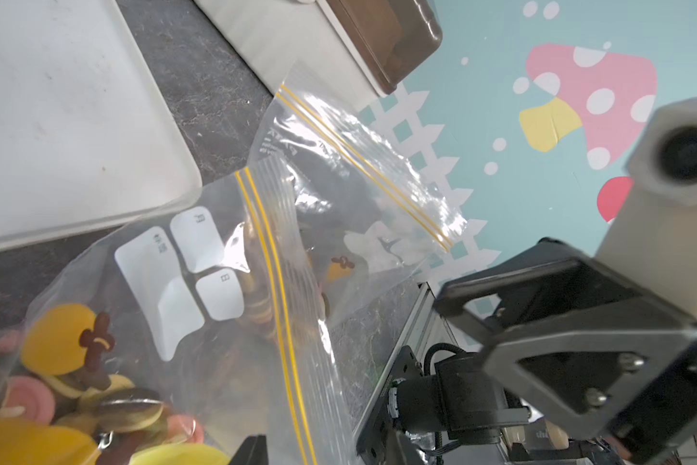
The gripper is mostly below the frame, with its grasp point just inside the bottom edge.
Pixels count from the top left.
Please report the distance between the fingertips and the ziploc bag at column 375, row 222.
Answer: Measured from the fingertips, the ziploc bag at column 375, row 222 is 19.3 cm away.
